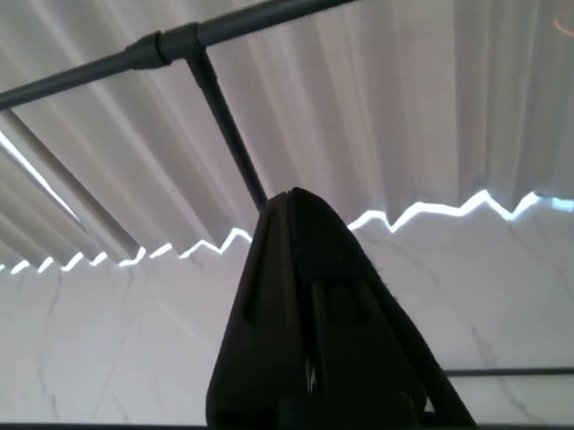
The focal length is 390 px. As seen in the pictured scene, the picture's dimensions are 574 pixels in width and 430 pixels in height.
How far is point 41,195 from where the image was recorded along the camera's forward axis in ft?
5.04

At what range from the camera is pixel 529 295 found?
1248 millimetres

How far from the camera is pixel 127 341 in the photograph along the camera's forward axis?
1.52 meters

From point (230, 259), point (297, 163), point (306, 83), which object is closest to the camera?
point (306, 83)

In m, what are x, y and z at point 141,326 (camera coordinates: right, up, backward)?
(-0.593, -0.455, -1.546)

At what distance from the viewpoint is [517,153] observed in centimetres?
124.2

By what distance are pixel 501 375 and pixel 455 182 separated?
2.002 ft

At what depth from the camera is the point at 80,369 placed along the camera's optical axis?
58.81 inches

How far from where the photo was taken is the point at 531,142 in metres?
1.24

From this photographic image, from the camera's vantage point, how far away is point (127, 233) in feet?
5.70

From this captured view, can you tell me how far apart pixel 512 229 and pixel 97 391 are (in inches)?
63.28

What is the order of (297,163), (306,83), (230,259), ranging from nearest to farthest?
(306,83) < (297,163) < (230,259)

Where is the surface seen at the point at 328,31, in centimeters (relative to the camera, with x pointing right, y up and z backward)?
(10.1, 45.8, -97.9)

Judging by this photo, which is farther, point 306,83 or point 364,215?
point 364,215

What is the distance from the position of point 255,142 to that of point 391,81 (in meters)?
0.44

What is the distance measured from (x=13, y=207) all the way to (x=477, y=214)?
6.178 ft

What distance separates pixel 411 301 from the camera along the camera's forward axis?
1.33 metres

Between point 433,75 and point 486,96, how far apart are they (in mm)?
184

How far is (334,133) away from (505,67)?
18.94 inches

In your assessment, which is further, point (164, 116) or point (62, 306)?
point (62, 306)

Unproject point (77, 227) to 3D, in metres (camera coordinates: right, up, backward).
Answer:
(-0.951, -0.056, -1.695)

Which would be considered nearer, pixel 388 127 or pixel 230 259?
pixel 388 127

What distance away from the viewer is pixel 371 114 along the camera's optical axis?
3.865 feet
